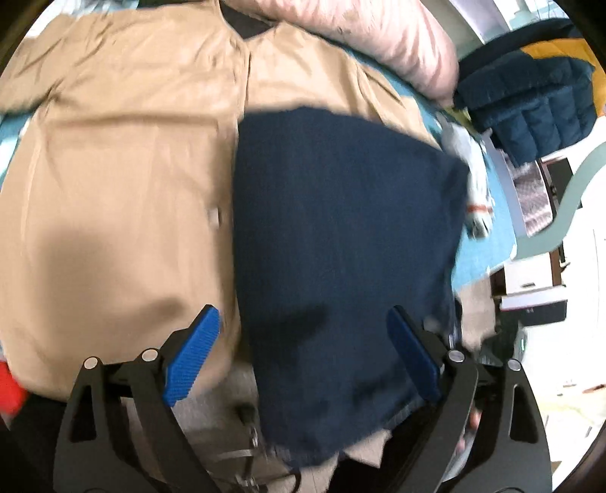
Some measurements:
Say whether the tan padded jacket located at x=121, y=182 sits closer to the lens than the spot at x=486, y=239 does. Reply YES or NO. YES
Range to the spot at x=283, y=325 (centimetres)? 14.0
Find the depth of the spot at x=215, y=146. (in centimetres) 18.5
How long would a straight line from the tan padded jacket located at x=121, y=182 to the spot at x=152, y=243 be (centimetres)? 5.8
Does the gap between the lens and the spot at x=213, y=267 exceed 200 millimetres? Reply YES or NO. NO
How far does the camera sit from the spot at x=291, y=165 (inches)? 6.0
